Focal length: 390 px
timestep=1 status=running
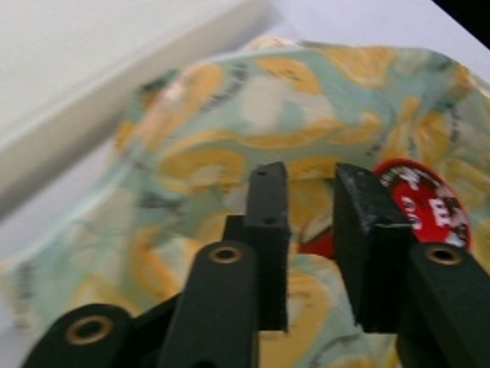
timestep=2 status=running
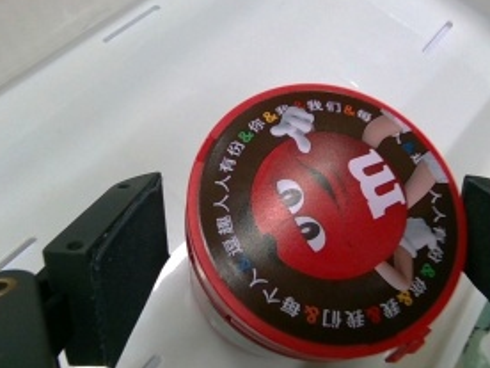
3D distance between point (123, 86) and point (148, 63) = 1.7 cm.
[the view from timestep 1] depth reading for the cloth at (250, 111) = 18.9 cm.
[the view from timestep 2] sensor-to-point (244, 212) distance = 8.0 cm.
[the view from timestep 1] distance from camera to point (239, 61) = 19.3 cm.
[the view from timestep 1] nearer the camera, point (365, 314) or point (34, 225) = Point (365, 314).
